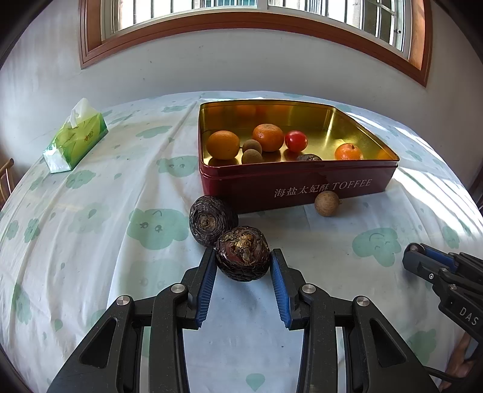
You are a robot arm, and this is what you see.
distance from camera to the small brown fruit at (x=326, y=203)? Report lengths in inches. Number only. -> 6.1
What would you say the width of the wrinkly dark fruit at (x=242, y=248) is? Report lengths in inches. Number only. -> 1.3
